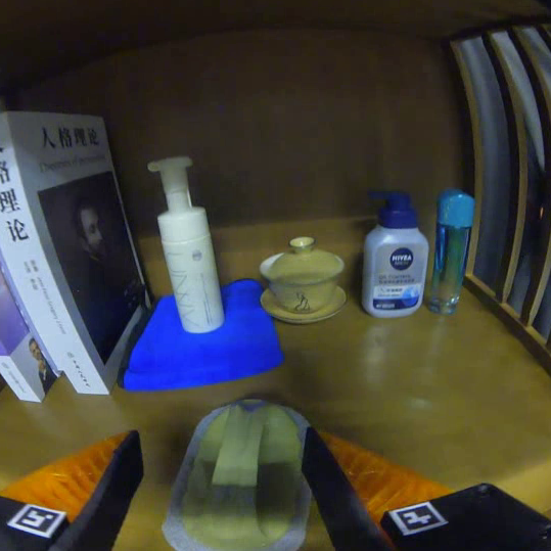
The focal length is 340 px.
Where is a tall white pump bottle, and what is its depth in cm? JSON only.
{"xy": [190, 258], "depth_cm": 27.7}
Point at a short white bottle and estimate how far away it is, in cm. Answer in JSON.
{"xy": [394, 258], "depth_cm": 27.0}
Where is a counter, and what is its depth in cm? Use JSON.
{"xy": [434, 385], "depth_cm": 21.6}
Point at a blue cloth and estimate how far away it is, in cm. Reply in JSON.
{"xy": [204, 350], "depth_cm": 27.1}
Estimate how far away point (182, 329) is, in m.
0.31
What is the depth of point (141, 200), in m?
0.35
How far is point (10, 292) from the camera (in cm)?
23.7
